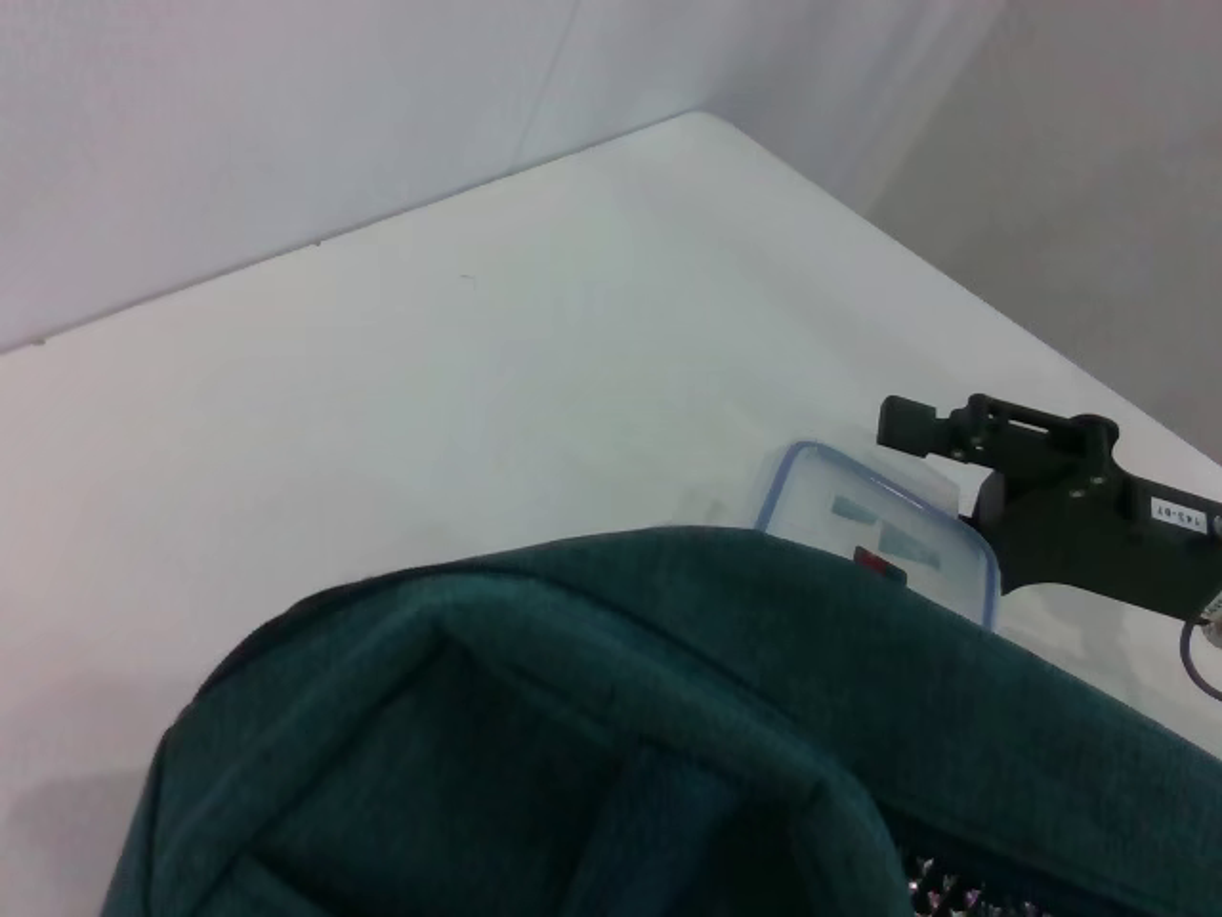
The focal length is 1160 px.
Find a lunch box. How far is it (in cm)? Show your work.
Position in the image: (869, 537)
Opposite edges: (771, 477), (999, 576)
Size in pixels = √((999 − 771)² + (576 − 477)²) = 249 px
True size ≈ 11.6 cm
Distance from the camera = focal length × true size / size in pixels = 1160 × 11.6 / 249 = 54.0 cm
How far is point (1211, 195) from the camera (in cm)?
149.2
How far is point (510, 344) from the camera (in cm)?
50.9
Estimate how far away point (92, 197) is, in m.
0.37
